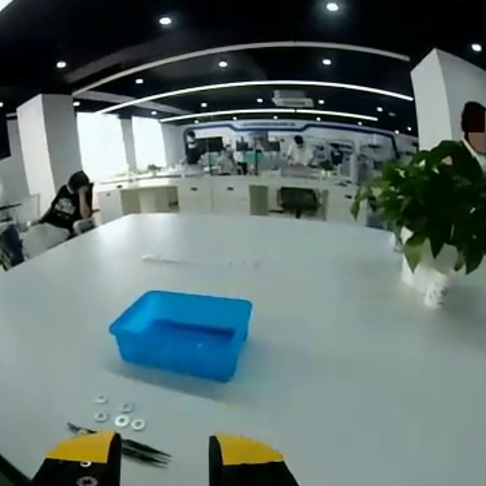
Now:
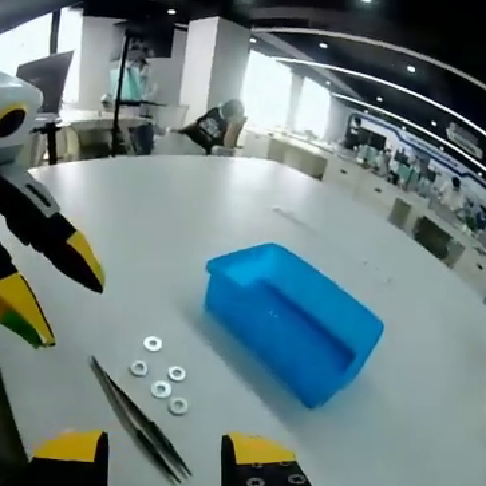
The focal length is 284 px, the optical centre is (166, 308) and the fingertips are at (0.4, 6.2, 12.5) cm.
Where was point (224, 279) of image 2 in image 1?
[126, 333]
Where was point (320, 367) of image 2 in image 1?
[217, 353]
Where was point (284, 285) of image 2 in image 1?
[170, 316]
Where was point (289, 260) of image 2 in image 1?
[166, 297]
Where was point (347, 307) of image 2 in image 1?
[220, 305]
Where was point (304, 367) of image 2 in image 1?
[205, 359]
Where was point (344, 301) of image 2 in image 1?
[216, 303]
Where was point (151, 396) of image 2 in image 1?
[118, 428]
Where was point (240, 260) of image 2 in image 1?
[131, 315]
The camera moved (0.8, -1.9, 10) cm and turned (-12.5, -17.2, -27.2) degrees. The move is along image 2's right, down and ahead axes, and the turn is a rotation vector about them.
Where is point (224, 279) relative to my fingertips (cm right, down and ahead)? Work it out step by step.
Same point in image 1: (126, 333)
Lens distortion: small
With the camera's turn undone = (126, 333) rotated by (12.5, 17.2, 27.2) degrees = (217, 272)
Shift in x = 217 − 224 = -7 px, too small to triangulate
Depth ≈ 25.2 cm
Right of the camera = (x − centre x) × depth ÷ focal length = (224 − 166) × 25.2 ÷ 284 = 5.1 cm
Down from the camera = (y − centre y) × depth ÷ focal length = (279 − 308) × 25.2 ÷ 284 = -2.6 cm
Offset = (right, down, depth) − fingertips = (5.1, -2.6, 25.2) − (0.4, 6.2, 12.5) = (4.7, -8.8, 12.7) cm
Between the fingers? no
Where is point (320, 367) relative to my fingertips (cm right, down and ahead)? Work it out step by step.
Same point in image 1: (217, 353)
Lens distortion: too large to triangulate
Depth ≈ 19.2 cm
Right of the camera ≈ 11.9 cm
Down from the camera ≈ 4.6 cm
Offset = (right, down, depth) − fingertips = (11.9, 4.6, 19.2) − (0.4, 6.2, 12.5) = (11.5, -1.6, 6.7) cm
Between the fingers? no
